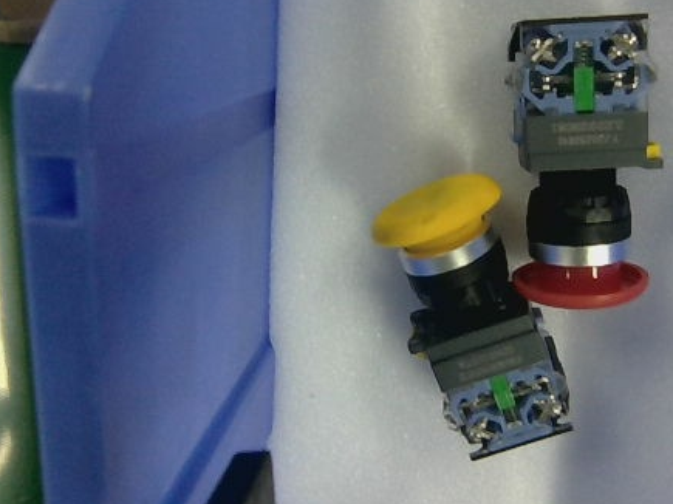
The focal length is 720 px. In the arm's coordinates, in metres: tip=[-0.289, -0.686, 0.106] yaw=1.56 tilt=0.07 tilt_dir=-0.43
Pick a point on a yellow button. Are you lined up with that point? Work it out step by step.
Yellow button: at (437, 218)
Going straight down, the gripper lands at: (481, 373)
Gap right in the image ≈ -0.011 m
Gap up in the image ≈ 0.046 m
Image right, in the arm's axes = (cos(yaw), sin(yaw)) = (cos(1.56), sin(1.56)) = (0.011, 1.000)
Image up, in the arm's axes = (-sin(yaw), cos(yaw)) = (-1.000, 0.011)
Move = gap right × image right + gap up × image up = -0.011 × (0.011, 1.000) + 0.046 × (-1.000, 0.011) = (-0.046, -0.010) m
New position = tip + move = (-0.289, -0.686) + (-0.046, -0.010) = (-0.335, -0.696) m
Length of the move = √((-0.046)² + (-0.010)²) = 0.047 m
Lined up (within 0.02 m)? 0.047 ≥ 0.02, so no
